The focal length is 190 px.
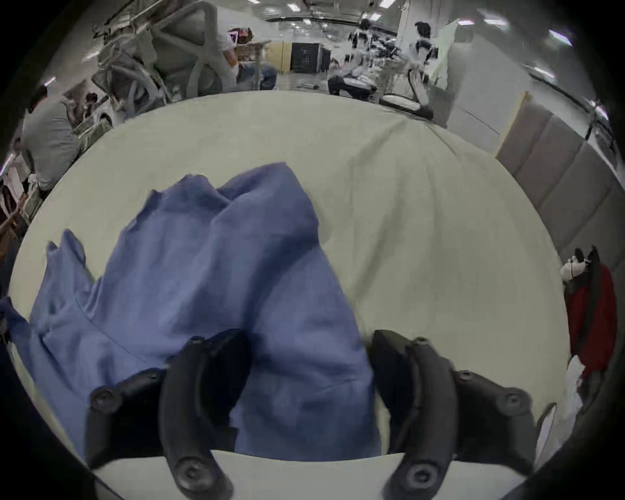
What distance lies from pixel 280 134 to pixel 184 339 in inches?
10.65

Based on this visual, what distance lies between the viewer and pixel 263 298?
0.108 m

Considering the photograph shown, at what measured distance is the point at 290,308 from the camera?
0.350ft

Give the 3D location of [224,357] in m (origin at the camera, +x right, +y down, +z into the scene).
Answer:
(-0.041, 0.050, 0.070)

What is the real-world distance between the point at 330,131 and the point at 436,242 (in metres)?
0.226

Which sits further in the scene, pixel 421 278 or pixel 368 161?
pixel 368 161

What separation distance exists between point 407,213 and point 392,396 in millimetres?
157

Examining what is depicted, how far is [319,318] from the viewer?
10.4cm

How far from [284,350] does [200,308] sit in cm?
5.6

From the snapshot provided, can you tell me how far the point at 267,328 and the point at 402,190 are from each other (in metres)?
0.191

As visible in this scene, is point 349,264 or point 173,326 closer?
point 173,326

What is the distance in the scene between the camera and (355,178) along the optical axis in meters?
0.185

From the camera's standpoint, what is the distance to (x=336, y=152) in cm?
21.5

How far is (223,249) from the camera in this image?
4.39 inches

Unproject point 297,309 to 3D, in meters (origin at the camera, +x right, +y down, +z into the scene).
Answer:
(-0.009, 0.035, 0.106)

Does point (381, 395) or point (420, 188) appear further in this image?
point (420, 188)

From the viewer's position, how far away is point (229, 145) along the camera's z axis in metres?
0.213

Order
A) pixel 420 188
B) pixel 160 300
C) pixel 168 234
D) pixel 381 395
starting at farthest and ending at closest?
pixel 420 188 > pixel 168 234 > pixel 160 300 > pixel 381 395

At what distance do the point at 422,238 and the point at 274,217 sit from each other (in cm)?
12.8

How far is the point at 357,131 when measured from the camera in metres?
0.270

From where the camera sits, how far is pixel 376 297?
0.384ft

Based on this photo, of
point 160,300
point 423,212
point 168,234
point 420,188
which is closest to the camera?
point 160,300

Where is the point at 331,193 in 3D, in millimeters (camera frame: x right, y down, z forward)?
(18, -53, 168)
